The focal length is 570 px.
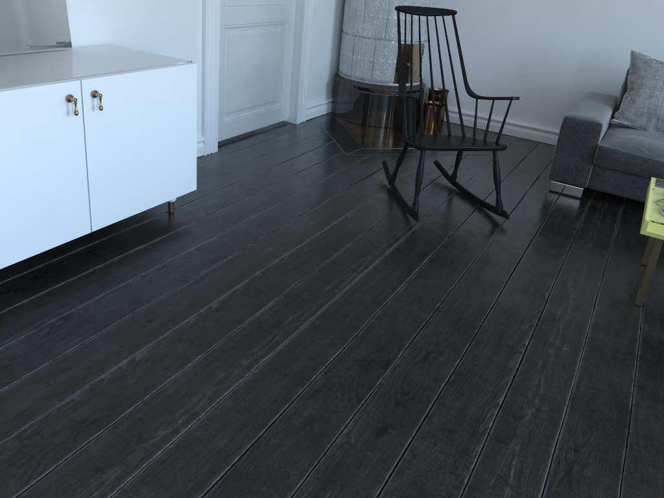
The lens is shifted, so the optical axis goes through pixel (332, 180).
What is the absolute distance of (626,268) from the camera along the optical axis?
104 inches

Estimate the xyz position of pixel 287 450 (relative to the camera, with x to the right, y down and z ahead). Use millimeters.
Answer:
(-117, 712, 1506)

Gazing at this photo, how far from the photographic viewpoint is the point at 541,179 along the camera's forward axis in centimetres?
373

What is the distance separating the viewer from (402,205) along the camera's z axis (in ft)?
10.1

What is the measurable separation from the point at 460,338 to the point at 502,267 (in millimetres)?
631

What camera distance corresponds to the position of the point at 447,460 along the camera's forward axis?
152 cm

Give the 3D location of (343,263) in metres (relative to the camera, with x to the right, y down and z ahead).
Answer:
(0.05, 0.36, 2.46)

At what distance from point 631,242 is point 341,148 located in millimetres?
1874

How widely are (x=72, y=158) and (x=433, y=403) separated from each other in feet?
4.99

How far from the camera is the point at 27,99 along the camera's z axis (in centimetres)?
190

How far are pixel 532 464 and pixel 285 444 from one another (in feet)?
2.19

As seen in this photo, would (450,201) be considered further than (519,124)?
No

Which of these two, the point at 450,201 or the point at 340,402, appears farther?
the point at 450,201

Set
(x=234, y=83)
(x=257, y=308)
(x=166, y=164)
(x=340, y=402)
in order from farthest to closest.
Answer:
(x=234, y=83) > (x=166, y=164) > (x=257, y=308) > (x=340, y=402)

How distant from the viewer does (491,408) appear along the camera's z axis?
5.65 ft

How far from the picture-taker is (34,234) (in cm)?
205

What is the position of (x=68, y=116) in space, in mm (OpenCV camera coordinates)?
(-946, -232, 2048)

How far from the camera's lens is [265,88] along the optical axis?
4095 millimetres

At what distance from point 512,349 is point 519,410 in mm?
306

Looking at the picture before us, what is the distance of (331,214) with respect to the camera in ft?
9.58

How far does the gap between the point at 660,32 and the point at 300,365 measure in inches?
142

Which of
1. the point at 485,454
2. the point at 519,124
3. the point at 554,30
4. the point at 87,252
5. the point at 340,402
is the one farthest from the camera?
the point at 519,124

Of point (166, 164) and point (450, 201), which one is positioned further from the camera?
point (450, 201)
